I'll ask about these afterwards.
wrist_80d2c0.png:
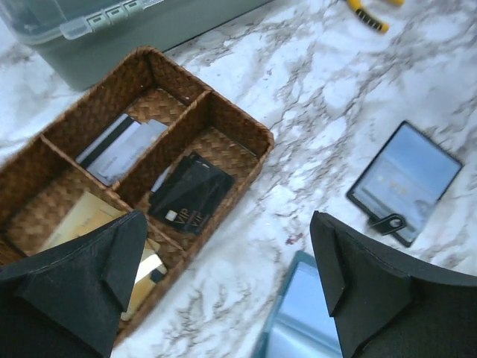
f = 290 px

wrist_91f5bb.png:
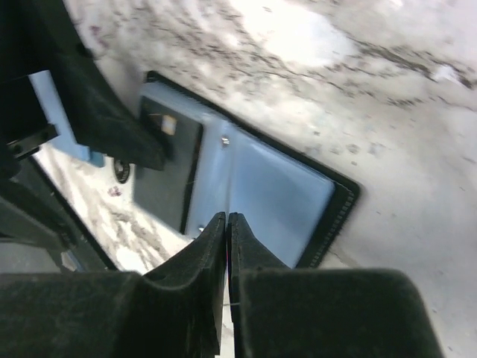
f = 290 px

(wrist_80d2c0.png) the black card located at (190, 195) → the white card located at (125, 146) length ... 0.10m
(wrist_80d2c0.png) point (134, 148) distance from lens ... 0.37m
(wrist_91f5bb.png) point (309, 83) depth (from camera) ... 0.14m
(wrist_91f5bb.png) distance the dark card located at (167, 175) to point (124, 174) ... 0.07m
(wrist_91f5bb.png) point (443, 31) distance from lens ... 0.11m
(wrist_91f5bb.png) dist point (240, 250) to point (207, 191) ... 0.10m
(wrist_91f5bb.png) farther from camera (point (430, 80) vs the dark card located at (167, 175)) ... the dark card located at (167, 175)
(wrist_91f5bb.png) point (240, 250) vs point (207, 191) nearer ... point (240, 250)
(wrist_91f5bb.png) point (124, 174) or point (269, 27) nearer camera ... point (269, 27)
